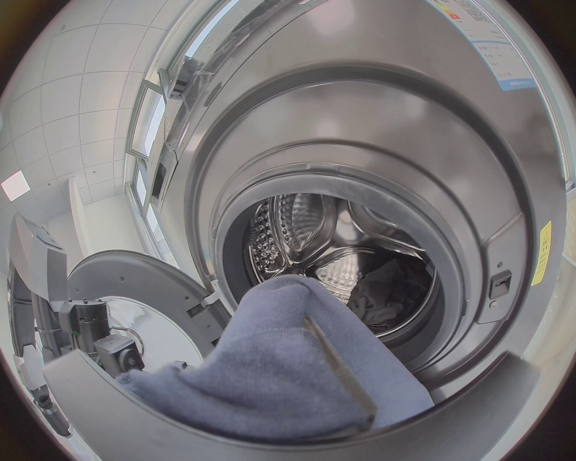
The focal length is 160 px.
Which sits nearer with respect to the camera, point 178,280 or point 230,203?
point 230,203

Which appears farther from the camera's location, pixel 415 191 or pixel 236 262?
pixel 236 262

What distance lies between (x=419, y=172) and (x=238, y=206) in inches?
6.16

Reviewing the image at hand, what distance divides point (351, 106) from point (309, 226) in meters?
0.39

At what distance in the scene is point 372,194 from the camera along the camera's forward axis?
9.3cm

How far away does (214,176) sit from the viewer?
0.17m

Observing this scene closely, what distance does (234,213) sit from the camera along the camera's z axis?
164mm

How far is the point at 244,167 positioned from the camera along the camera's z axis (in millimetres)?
141

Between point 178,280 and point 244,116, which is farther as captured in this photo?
point 178,280

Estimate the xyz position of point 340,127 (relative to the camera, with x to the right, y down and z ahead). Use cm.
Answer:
(3.4, -6.8, 8.9)

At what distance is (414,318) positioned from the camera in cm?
17.4

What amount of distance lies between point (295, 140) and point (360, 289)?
32.3 centimetres

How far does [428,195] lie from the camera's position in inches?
3.04

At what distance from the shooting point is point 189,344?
216mm

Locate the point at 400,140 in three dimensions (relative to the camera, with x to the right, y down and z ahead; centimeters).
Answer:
(6.8, -5.4, 7.3)

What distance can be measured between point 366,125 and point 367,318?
1.067 ft

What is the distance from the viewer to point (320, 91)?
82 mm

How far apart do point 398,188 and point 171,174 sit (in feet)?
0.95

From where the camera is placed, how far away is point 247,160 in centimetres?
13.6

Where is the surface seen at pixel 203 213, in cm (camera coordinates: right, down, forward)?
(-12.1, -2.3, 20.5)

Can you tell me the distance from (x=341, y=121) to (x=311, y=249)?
0.42 meters

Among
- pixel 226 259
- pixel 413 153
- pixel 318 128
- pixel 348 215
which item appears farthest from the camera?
pixel 348 215

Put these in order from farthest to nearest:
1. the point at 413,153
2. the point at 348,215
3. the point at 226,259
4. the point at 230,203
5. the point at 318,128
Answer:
the point at 348,215
the point at 226,259
the point at 230,203
the point at 318,128
the point at 413,153
